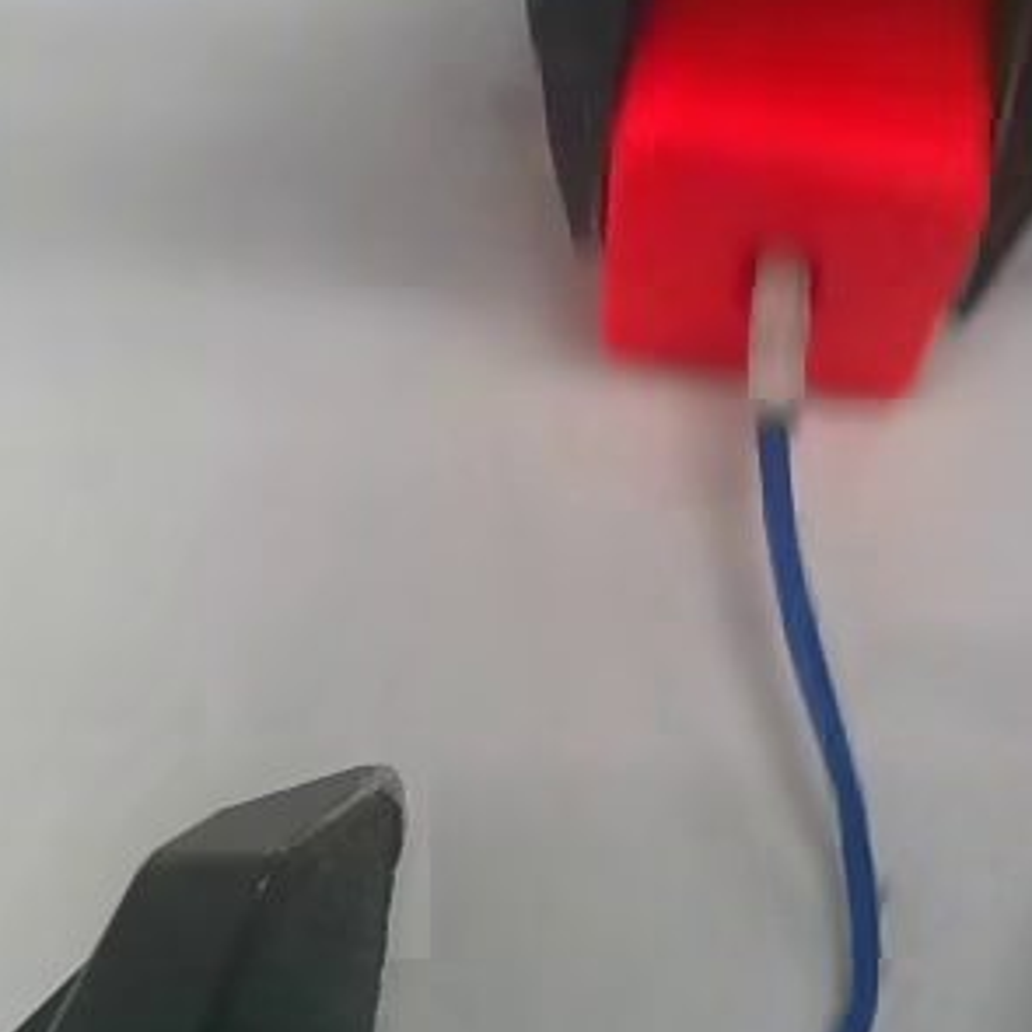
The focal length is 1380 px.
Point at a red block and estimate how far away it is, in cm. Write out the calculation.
Location: (806, 117)
Opposite edges: (620, 116), (989, 183)
Apparent span = √((989 - 620)² + (183 - 116)²) = 375 px
True span ≈ 2.9 cm
Depth = focal length · true span / apparent span = 1380 · 2.9 / 375 = 10.7 cm
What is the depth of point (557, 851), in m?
0.11
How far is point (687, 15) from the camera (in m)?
0.11
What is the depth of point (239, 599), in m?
0.11
